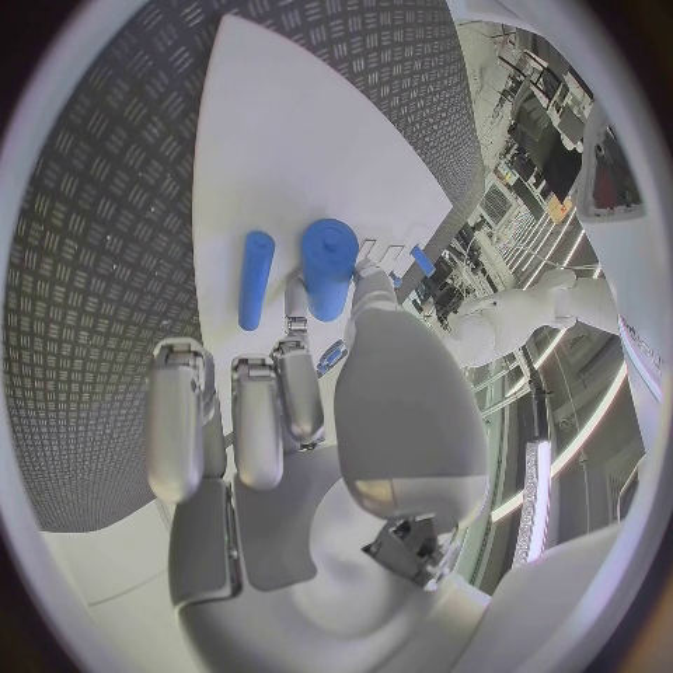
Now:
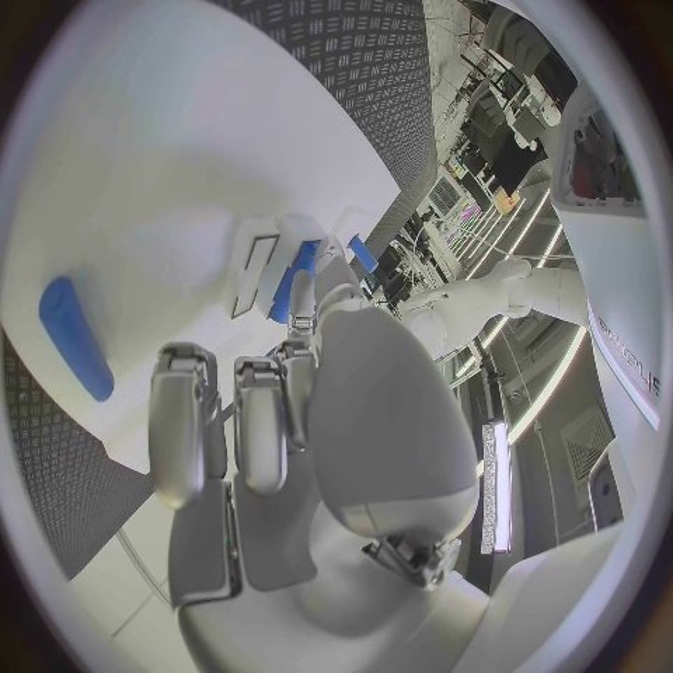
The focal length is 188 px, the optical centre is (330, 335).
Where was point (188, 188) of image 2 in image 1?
[329, 203]
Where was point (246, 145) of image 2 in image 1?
[361, 180]
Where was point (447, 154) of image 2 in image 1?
[497, 160]
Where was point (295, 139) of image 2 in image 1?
[386, 176]
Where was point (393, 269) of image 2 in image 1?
[443, 281]
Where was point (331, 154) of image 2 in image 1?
[405, 184]
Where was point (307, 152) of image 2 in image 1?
[391, 184]
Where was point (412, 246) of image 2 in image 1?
[464, 256]
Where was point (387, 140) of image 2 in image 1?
[442, 168]
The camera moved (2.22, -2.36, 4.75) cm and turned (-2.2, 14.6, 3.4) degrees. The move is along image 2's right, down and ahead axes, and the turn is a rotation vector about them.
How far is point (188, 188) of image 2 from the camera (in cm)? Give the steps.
Match in image 1: (329, 203)
Lens distortion: too large to triangulate
Depth ≈ 5.0 cm
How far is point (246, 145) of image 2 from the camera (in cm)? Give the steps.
Match in image 1: (361, 180)
Lens distortion: too large to triangulate
Depth ≈ 5.6 cm
